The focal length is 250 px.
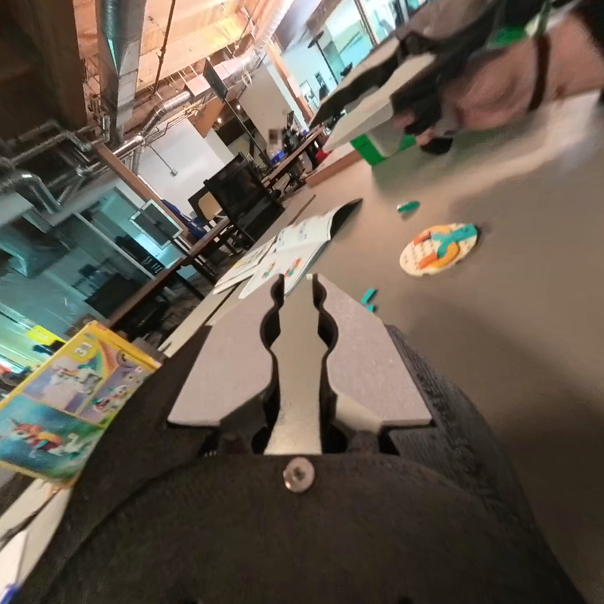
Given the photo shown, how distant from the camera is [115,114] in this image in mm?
3756

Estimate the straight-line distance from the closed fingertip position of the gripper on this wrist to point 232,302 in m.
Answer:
0.380

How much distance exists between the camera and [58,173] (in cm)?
423.2

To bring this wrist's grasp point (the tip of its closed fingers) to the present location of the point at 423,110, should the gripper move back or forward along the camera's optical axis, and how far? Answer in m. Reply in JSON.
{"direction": "forward", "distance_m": 0.073}

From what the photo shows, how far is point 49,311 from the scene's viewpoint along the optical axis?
4.827m

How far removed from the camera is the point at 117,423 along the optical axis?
2.46 inches

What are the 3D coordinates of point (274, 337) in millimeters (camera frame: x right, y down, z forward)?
(-11, 15, 106)

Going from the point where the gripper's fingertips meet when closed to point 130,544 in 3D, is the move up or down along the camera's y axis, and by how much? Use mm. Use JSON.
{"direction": "down", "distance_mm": 55}

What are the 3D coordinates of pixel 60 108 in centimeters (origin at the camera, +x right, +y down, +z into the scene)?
(-340.6, -272.8, 357.0)

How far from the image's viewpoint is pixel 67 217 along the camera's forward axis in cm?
483.9

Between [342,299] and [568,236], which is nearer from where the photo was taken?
[342,299]

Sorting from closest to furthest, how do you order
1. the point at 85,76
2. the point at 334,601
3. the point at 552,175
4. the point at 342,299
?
1. the point at 334,601
2. the point at 342,299
3. the point at 552,175
4. the point at 85,76

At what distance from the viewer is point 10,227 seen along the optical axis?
169.84 inches

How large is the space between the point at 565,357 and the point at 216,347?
0.157 m

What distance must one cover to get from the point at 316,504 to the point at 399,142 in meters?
0.295

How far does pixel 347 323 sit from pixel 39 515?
0.556 metres

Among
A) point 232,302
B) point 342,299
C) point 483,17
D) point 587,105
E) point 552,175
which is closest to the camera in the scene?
point 342,299

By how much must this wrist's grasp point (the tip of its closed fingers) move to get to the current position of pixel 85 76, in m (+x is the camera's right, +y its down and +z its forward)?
(-3.208, -3.319, 3.601)

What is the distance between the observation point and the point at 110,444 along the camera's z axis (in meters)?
0.058

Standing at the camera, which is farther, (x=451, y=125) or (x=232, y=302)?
(x=232, y=302)

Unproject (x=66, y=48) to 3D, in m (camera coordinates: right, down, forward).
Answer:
(-2.542, -2.740, 2.740)

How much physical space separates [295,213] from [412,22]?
498mm

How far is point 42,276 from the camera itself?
481.2cm

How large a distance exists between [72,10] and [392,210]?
4112 millimetres

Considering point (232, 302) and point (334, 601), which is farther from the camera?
point (232, 302)

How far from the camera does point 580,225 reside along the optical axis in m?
0.161

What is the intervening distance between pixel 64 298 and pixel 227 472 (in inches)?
266.60
